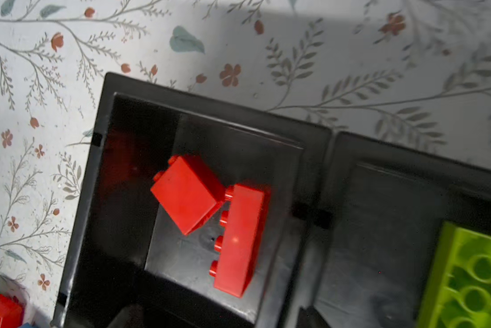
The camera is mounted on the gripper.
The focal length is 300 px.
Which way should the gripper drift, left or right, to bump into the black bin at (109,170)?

left

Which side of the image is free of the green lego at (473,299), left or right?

left

